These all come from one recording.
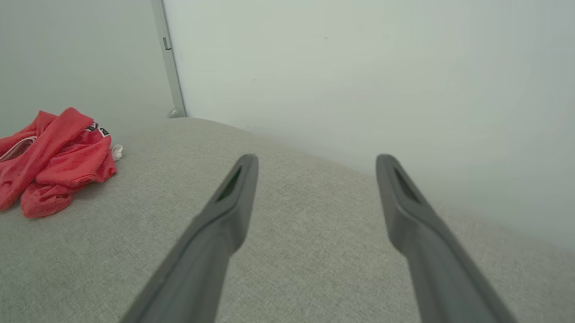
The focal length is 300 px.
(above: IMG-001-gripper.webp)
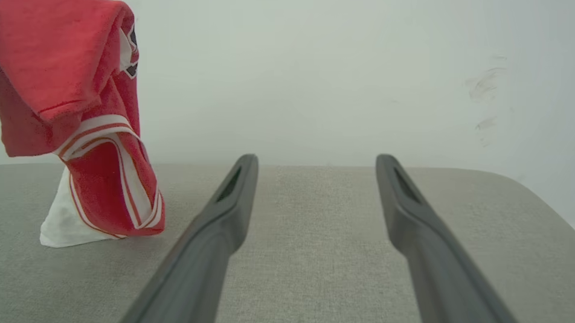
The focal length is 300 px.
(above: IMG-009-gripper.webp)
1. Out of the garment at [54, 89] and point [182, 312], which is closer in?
point [182, 312]
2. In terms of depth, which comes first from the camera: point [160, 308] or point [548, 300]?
point [160, 308]
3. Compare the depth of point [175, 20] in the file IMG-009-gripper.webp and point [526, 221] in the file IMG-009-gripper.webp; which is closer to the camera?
point [526, 221] in the file IMG-009-gripper.webp
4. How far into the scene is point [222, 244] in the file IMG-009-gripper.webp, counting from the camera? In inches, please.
3.1 inches
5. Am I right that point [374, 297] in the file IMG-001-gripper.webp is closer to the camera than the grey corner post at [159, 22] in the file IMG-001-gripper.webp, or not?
yes
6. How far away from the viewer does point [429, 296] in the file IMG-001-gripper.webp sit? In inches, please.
2.5 inches
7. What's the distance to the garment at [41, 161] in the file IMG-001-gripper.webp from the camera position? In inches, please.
15.4 inches
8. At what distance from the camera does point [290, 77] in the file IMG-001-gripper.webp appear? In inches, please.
26.1 inches
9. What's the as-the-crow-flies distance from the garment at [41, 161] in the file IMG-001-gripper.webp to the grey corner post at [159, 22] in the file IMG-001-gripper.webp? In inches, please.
25.0 inches
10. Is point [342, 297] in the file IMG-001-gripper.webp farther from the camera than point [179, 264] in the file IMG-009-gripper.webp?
yes
